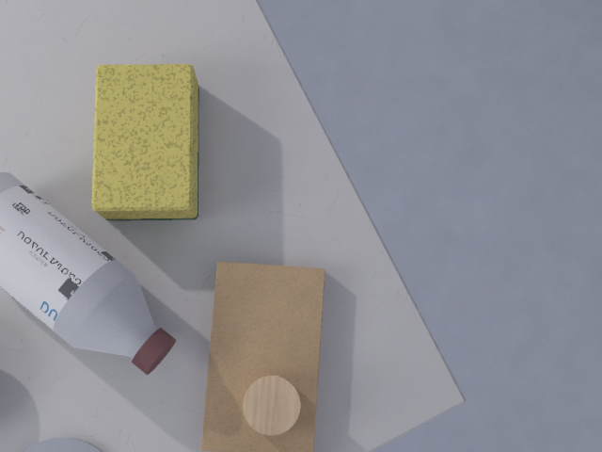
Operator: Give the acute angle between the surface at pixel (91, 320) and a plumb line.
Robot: Approx. 58 degrees
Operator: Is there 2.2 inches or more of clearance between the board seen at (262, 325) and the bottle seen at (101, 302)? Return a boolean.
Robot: False
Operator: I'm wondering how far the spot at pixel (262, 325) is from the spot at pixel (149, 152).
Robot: Approx. 5.7 inches
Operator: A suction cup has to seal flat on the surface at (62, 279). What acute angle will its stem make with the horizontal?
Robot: Approx. 87 degrees
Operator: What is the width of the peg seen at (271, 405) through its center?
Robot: Approx. 1.5 inches
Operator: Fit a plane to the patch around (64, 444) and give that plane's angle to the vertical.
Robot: Approx. 90 degrees
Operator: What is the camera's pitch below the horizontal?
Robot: Approx. 80 degrees
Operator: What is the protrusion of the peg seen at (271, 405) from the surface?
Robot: Approx. 0.7 inches
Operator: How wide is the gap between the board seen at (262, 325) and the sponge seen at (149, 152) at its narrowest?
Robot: Approx. 1.5 inches
